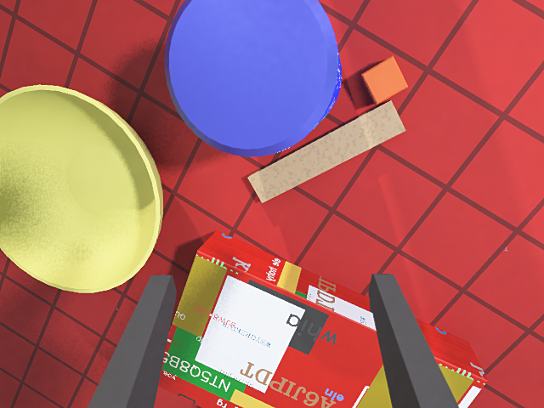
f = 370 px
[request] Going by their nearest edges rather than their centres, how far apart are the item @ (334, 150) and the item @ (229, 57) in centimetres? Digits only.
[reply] 0.9
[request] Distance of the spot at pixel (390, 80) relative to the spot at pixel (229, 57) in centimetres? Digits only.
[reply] 11.6
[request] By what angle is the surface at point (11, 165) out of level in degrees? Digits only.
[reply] 54
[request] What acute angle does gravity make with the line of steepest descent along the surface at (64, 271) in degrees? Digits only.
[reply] 24
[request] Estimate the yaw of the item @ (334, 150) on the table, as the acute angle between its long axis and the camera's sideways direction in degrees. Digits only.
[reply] 30
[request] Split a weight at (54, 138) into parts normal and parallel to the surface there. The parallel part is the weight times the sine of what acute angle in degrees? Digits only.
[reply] 35
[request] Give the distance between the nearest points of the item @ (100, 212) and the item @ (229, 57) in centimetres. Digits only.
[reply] 5.9
